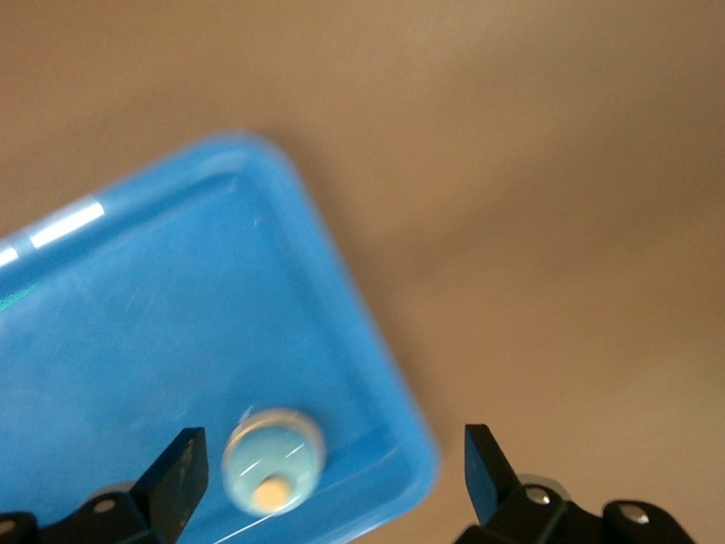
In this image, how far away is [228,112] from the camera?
25.0 centimetres

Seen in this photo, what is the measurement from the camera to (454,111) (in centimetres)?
26.7

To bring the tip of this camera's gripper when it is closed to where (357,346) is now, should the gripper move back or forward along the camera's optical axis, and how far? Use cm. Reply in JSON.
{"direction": "forward", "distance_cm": 9.7}

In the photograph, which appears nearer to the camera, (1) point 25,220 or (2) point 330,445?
(1) point 25,220

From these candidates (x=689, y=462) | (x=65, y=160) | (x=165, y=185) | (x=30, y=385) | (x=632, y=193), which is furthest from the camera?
(x=689, y=462)

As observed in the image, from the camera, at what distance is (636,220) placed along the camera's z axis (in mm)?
300

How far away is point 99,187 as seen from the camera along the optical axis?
0.819ft

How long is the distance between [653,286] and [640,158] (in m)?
0.093

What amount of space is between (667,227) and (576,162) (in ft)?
0.285

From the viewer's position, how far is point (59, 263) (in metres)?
0.246

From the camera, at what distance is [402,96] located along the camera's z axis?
26.1cm

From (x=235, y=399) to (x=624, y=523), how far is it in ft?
0.795

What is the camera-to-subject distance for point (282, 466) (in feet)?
0.848

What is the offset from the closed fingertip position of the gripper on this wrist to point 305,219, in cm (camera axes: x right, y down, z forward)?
(-2.2, -8.9, 7.5)

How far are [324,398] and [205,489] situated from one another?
0.152 metres

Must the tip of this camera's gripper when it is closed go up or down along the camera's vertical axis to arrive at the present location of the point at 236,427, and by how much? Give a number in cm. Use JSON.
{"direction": "down", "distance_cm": 4.1}

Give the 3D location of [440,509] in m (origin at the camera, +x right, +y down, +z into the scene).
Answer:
(0.058, 0.182, 0.337)

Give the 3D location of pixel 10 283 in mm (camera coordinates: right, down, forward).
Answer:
(-195, 6, 239)

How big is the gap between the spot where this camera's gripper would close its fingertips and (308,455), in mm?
115

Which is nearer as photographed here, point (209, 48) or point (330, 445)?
point (209, 48)

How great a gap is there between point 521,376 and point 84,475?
0.305 metres

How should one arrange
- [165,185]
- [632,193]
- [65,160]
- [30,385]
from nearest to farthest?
[165,185] < [65,160] < [30,385] < [632,193]

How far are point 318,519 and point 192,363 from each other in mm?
138

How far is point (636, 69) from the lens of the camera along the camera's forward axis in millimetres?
276

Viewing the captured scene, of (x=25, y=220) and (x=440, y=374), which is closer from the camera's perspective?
(x=25, y=220)

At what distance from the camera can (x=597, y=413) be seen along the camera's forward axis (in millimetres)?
334

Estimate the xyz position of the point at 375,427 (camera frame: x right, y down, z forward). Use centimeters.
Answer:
(0.7, 10.7, 30.4)
